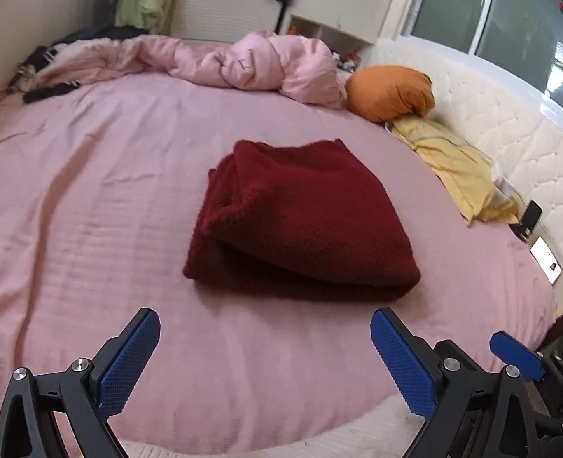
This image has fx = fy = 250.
Given the point at (331,31) and the point at (80,196), return the one closer to the camera. Answer in JSON.
=> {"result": "point at (80,196)"}
Could you estimate how far the point at (114,51) is from the camera? Give it in centimetres. Answer in JSON.
=> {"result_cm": 64.4}
Guess how far the point at (315,232) is from the lens. Give it in centimetres. Answer in JSON.
=> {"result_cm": 25.4}
What is the distance between the camera and the point at (265,45)? Give it in centimetres. Answer in JSON.
=> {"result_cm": 74.4}
Who's farther from the camera here, the point at (170,34) or the point at (385,279)? Answer in JSON.
=> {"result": "point at (170,34)"}
Distance between the point at (331,31) and the point at (265,45) please
Give it in centimetres. Answer in JSON.
=> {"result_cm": 110.9}
